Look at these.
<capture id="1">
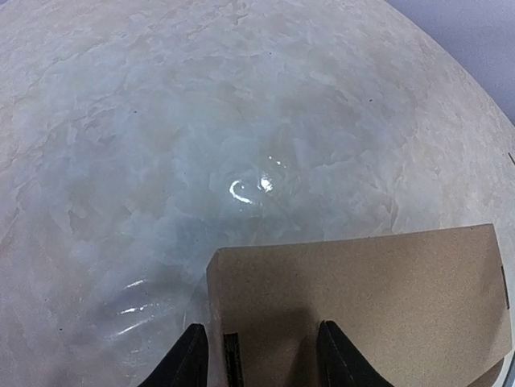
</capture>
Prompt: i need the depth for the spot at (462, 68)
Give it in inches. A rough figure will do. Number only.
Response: 14

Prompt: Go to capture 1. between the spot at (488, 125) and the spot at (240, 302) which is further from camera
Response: spot at (488, 125)

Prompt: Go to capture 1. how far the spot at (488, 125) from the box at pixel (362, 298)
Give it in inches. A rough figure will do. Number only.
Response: 15

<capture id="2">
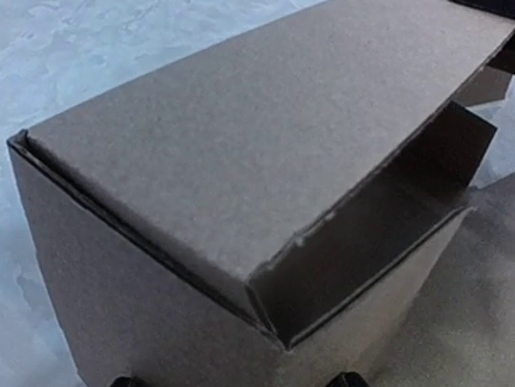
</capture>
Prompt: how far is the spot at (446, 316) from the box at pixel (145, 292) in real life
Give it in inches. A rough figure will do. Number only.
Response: 5

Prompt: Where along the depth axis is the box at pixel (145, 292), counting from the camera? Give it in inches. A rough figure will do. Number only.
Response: 3

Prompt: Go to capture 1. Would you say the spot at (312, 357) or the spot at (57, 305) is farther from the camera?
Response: spot at (57, 305)

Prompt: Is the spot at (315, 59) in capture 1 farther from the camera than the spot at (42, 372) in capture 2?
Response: yes

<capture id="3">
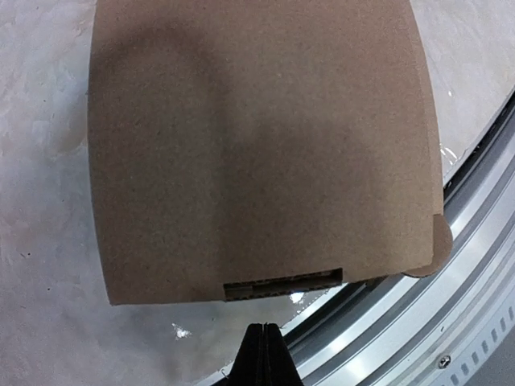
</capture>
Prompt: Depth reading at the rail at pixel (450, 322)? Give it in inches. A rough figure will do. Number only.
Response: 5

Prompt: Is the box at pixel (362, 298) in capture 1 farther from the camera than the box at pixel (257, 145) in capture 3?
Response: yes

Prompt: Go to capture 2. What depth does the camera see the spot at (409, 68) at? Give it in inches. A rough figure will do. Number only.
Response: 4

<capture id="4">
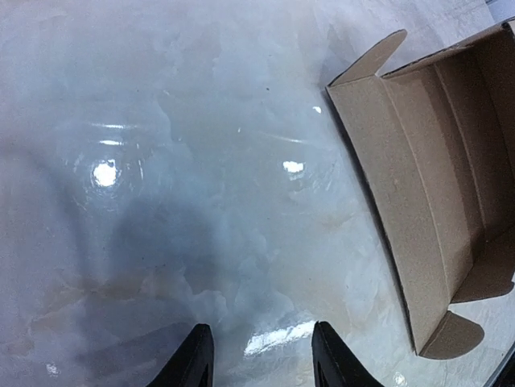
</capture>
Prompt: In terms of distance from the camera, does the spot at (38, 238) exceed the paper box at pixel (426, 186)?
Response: no

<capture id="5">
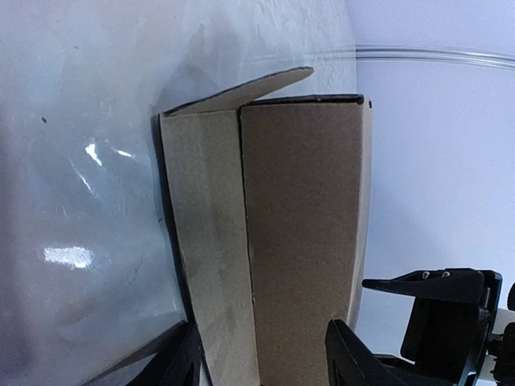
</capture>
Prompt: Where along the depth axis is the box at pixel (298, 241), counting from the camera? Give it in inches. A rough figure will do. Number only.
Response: 5

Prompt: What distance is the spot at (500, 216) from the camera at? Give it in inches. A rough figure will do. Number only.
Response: 19

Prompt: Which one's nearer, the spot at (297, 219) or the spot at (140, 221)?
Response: spot at (140, 221)

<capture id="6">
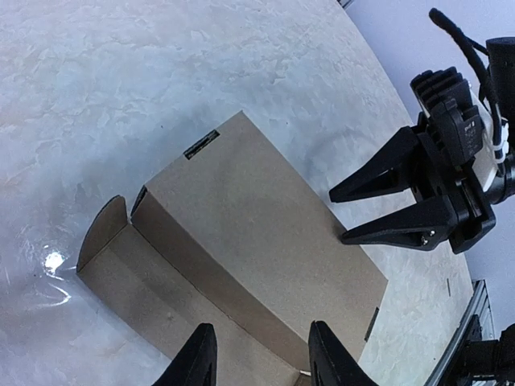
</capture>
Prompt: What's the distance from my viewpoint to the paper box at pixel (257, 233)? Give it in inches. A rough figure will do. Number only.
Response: 6

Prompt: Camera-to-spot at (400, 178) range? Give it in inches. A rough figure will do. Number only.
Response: 8

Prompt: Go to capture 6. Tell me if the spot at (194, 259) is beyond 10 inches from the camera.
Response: no

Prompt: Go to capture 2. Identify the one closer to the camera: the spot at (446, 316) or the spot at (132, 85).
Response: spot at (132, 85)

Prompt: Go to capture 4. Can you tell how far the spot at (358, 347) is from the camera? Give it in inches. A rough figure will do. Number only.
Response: 5

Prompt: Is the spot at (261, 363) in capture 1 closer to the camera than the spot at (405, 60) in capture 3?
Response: no

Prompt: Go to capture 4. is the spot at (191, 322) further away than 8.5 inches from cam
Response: no

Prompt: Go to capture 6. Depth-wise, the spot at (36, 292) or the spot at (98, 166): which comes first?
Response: spot at (36, 292)

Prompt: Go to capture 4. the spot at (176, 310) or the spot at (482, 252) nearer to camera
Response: spot at (176, 310)

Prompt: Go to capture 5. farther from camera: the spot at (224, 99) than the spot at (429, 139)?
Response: no

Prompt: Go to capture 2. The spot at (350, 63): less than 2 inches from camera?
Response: no

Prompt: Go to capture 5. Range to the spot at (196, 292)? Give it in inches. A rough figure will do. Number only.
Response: 4

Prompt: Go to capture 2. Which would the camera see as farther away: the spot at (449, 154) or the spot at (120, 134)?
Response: spot at (449, 154)

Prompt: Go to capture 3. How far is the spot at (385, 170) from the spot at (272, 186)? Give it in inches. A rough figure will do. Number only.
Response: 1

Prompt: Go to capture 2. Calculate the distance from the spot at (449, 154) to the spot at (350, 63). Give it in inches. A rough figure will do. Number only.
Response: 5

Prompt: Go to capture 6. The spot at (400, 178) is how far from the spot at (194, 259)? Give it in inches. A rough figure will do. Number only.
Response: 6

